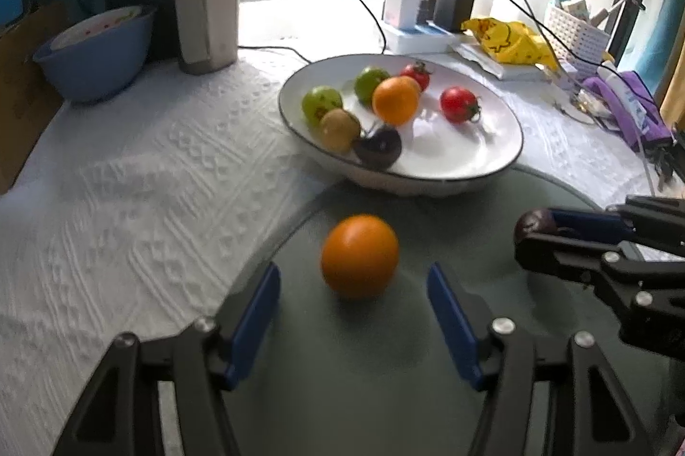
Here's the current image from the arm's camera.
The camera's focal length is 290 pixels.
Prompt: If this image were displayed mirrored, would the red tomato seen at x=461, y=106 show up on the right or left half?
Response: left

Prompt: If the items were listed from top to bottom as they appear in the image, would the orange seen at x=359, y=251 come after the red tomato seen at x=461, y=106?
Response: yes

